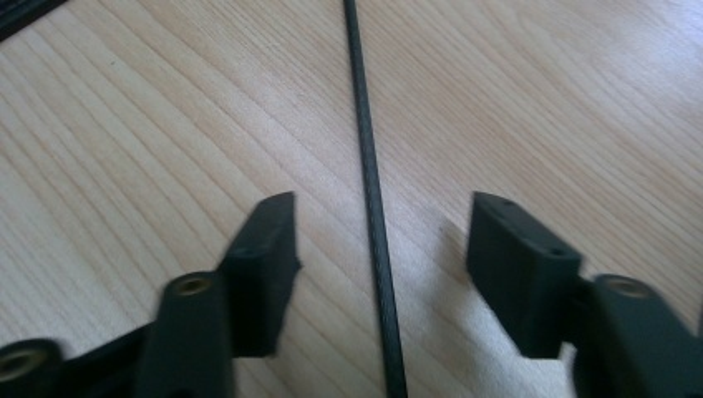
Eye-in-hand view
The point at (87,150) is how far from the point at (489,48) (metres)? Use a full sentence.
The straight-line distance between the point at (489,48) and the point at (87,150) is 0.153 m.
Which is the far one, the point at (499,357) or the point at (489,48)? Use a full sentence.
Between the point at (489,48) and the point at (499,357), the one that lies farther from the camera is the point at (489,48).
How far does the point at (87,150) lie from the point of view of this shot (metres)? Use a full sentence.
The point at (87,150) lies at roughly 0.125 m from the camera.
